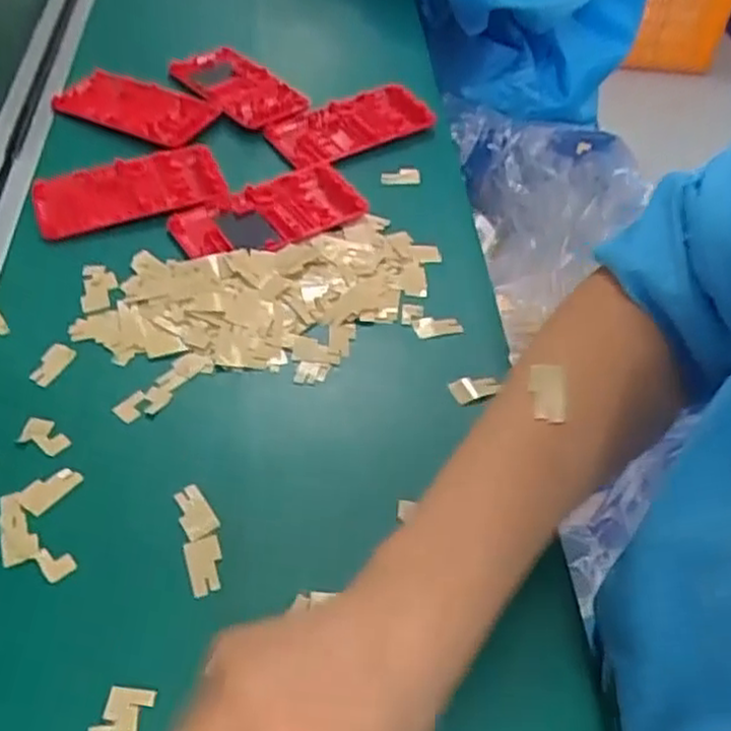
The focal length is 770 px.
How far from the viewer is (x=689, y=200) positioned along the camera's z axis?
0.32 meters

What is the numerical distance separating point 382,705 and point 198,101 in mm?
497

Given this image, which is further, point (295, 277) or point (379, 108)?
point (379, 108)

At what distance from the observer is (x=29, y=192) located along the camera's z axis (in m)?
0.53

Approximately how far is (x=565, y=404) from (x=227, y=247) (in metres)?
0.26

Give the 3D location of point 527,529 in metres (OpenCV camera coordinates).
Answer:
(0.064, 0.065, 0.304)

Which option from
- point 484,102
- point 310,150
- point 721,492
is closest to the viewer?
point 721,492

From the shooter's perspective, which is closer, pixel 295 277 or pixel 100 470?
pixel 100 470

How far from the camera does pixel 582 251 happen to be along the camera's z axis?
79.3 cm

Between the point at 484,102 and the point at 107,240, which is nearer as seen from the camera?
the point at 107,240

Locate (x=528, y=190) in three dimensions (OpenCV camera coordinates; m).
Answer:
(0.177, -0.190, 0.833)

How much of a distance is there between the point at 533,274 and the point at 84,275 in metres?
0.51

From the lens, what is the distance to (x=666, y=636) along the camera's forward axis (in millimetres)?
268

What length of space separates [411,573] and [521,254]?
63.6 centimetres

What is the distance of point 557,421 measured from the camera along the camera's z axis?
12.47 inches

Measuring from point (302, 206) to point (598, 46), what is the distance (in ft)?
2.03

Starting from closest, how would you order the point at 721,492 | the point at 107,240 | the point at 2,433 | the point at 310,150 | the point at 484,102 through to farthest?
the point at 721,492, the point at 2,433, the point at 107,240, the point at 310,150, the point at 484,102

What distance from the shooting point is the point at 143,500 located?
0.41 m

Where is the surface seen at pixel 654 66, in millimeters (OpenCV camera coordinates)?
(733, -759, 1943)

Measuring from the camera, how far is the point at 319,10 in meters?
0.79

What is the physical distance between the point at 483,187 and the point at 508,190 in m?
0.03

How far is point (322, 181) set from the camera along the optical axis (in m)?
0.53

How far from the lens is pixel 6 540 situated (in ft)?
1.17
